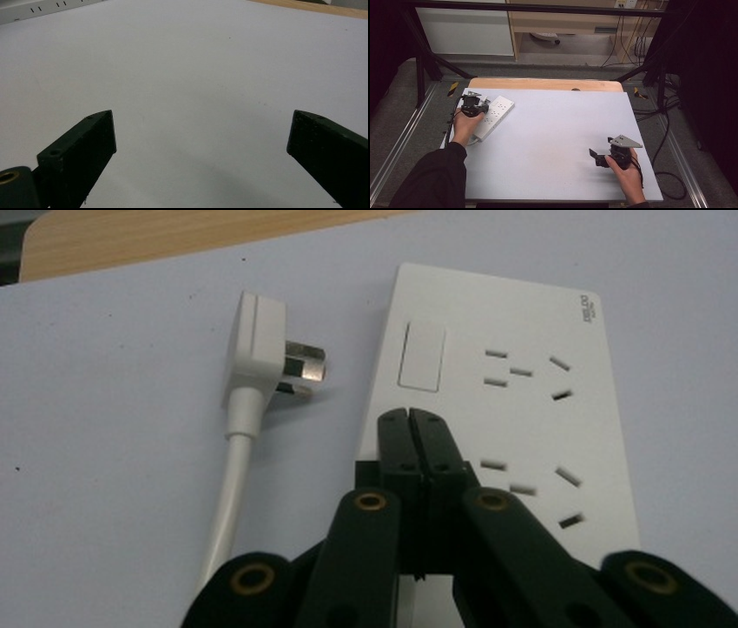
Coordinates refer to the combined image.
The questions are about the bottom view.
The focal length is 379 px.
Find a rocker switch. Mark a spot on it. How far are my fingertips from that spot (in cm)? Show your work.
Where the fingertips would meet: pixel (401, 444), depth ≈ 11.4 cm
Rocker switch: pixel (422, 356), depth ≈ 13.5 cm
Forward = object depth − fingertip depth = 13.5 − 11.4 = 2.1 cm
Right of the fingertips ≈ 0.9 cm
Down from the fingertips ≈ -3.0 cm
Straight-line distance = √(forward² + right² + down²) = √(2.1² + 0.9² + (-3.0)²) = 3.8 cm
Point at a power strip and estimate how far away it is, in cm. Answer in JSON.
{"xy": [522, 411], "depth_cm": 12.6}
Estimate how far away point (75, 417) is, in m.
0.15
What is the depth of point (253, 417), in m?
0.12
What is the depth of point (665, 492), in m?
0.14
